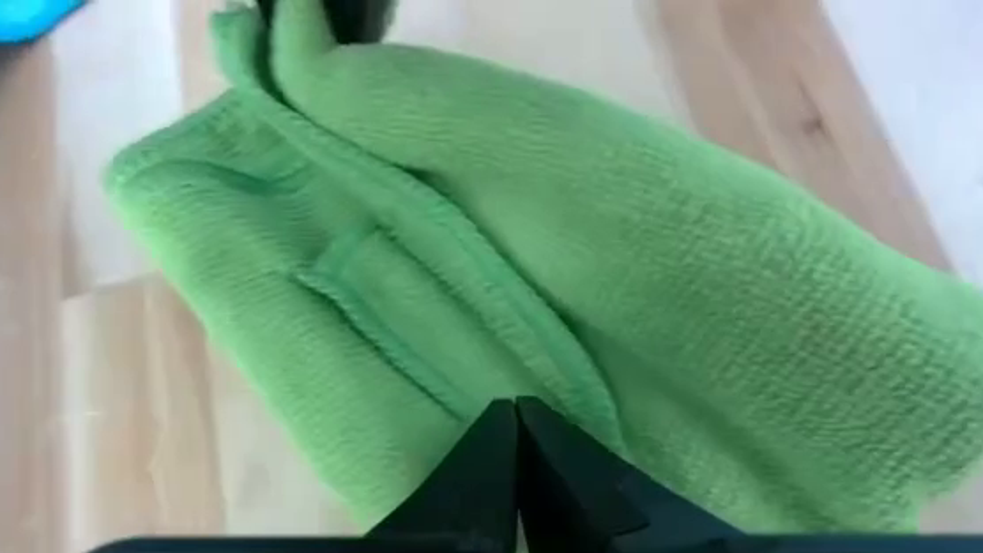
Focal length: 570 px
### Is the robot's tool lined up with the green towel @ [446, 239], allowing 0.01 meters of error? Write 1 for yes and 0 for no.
0

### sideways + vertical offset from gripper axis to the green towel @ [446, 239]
left: 0.013 meters, up: 0.030 meters

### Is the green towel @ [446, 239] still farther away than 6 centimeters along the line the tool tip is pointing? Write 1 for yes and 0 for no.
0

